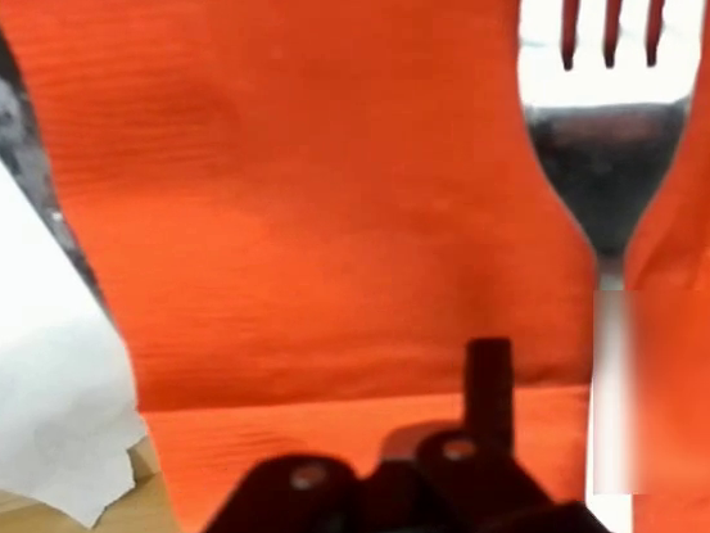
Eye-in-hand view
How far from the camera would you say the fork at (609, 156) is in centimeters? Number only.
14.5
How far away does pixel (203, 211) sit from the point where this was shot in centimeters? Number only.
15.9
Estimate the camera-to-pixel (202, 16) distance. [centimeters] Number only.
14.2
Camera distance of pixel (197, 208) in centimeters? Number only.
15.9
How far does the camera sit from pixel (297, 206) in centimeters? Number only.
15.7
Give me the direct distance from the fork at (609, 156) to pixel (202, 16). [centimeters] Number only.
6.4
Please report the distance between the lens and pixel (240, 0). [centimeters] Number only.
14.0
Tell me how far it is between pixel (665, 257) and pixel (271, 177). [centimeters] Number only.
6.7
